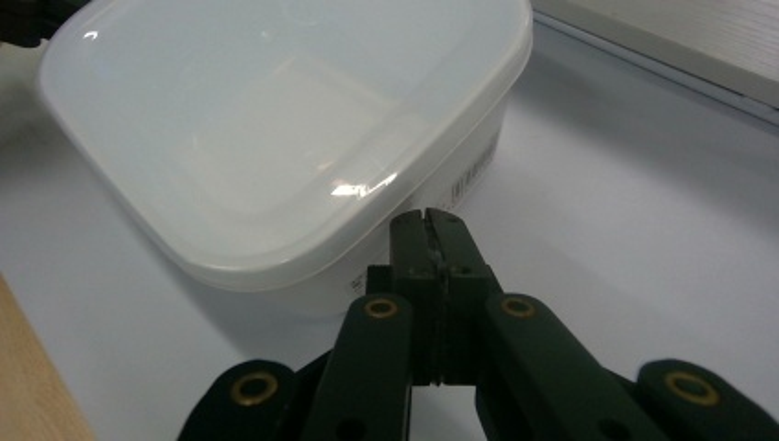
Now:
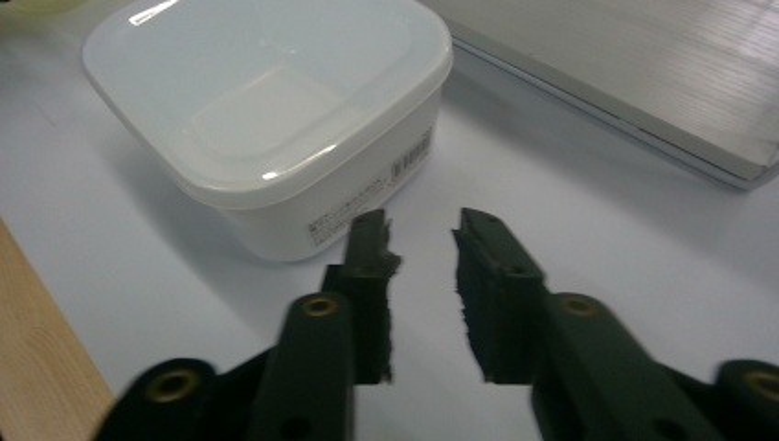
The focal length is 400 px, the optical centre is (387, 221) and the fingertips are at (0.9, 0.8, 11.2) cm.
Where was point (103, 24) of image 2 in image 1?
[60, 41]
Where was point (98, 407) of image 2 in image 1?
out of view
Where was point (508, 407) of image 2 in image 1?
out of view
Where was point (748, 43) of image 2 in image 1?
out of view
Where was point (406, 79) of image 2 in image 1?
[474, 77]
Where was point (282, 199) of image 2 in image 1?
[319, 269]
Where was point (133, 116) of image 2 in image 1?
[106, 168]
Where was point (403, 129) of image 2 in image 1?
[473, 139]
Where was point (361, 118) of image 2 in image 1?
[422, 133]
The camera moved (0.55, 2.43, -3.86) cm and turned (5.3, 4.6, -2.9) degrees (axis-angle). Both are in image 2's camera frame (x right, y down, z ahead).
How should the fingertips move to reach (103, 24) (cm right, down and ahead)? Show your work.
Same point in image 1: (60, 41)
Lens distortion: small
Without the rotation = (60, 41) rotated by (-5.3, -4.6, 2.9) degrees = (27, 56)
Shift in x = 27 − 103 = -76 px
Pixels from centre = 27 − 387 = -360 px
Depth = (focal length × move right − pixels from centre × move ahead) / shift = (400 × 0.55 − (-360) × (-3.86)) / (-76) = (220 − 1389.6) / (-76) = -1169.6 / (-76) = 15.4 cm
Right of the camera ≈ -11.1 cm
Down from the camera ≈ -7.7 cm
Offset = (right, down, depth) − fingertips = (-11.1, -7.7, 15.4) − (0.9, 0.8, 11.2) = (-12.0, -8.5, 4.2) cm
If I closed now, would that point be between the fingertips? no
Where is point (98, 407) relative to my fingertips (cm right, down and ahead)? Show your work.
Same point in image 1: out of view, so can't triangulate
Estimated depth ≈ 14.9 cm
Right of the camera ≈ -10.9 cm
Down from the camera ≈ 7.0 cm
Offset = (right, down, depth) − fingertips = (-10.9, 7.0, 14.9) − (0.9, 0.8, 11.2) = (-11.8, 6.2, 3.7) cm
If I closed now, would that point be between the fingertips? no
